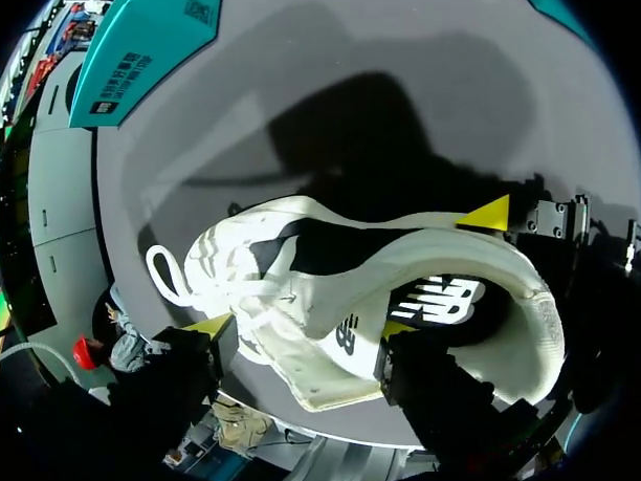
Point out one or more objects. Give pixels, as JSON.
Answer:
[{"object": "shoe", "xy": [327, 301]}]

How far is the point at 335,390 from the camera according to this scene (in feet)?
0.283

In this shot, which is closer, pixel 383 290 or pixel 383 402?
pixel 383 290

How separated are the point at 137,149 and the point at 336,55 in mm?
365

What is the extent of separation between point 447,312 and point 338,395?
0.269ft

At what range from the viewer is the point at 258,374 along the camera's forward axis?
285 mm

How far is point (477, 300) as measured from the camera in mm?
109

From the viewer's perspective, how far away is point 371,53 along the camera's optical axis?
0.421ft

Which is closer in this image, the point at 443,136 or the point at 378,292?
the point at 378,292

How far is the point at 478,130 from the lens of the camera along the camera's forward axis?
11.9cm

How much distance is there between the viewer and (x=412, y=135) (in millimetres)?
140

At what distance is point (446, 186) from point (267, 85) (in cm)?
17.8

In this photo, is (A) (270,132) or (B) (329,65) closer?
(B) (329,65)

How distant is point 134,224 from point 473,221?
0.506 m

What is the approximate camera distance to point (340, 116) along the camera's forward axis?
6.07 inches

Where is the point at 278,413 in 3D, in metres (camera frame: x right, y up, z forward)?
(-0.073, -0.320, 0.312)

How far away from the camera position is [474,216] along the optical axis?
0.105 meters

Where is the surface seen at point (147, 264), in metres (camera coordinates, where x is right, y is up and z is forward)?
(-0.338, -0.050, 0.336)
